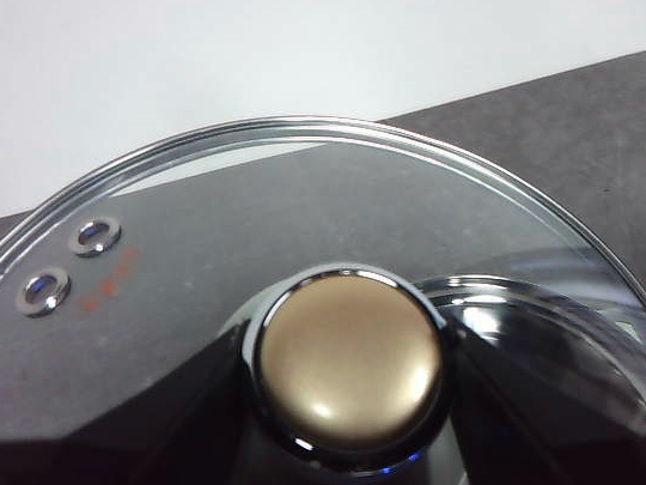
Q: Are the camera and the spot at pixel <389, 78> less than 1000 millimetres apart? Answer yes or no.
A: Yes
Q: The spot at pixel <544, 133> is how far from the camera (mm)? Spell it out.
A: Seven hundred eighty-seven millimetres
Q: Estimate the distance between the camera and the spot at pixel <440, 35>. Give it in mm. Spell it out.
A: Seven hundred seventy-six millimetres
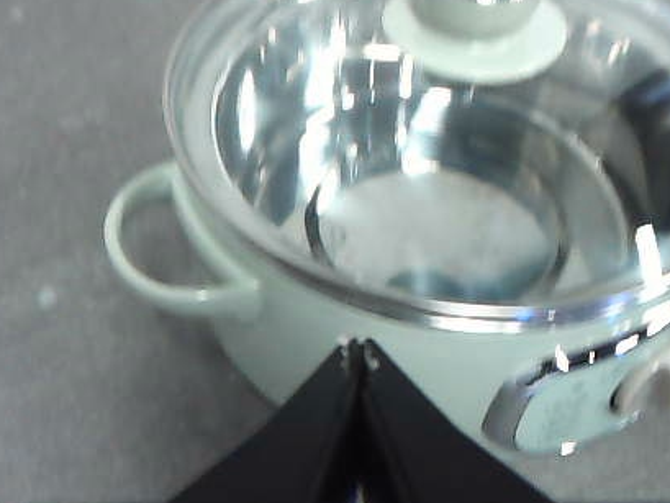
Q: Are the camera and the steamer at <313, 326> less than 100 millimetres apart? Answer yes or no.
A: No
Q: The spot at pixel <374, 199> is how far from the camera (mm)? Spell it out.
A: Three hundred seventy-six millimetres
Q: Estimate the distance between the camera and the spot at pixel <579, 428>. Give it in mm. Spell it out.
A: Two hundred ninety-eight millimetres
